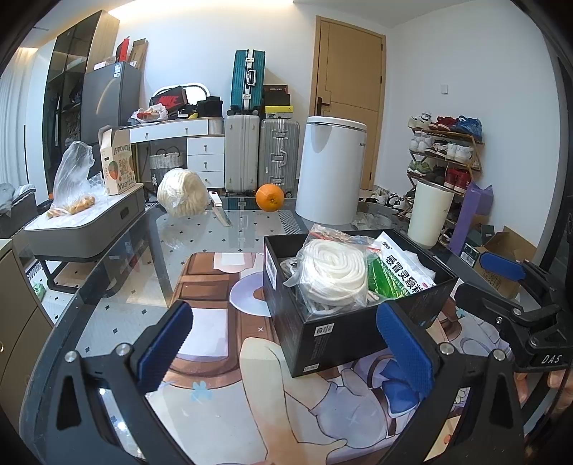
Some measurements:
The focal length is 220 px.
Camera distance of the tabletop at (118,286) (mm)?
228 millimeters
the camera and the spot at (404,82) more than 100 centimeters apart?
yes
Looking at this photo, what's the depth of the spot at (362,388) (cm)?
14.7 centimeters
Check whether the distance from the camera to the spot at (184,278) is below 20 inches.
yes
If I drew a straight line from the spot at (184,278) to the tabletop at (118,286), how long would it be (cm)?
9.9 centimeters
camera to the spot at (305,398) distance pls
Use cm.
13.9 centimeters
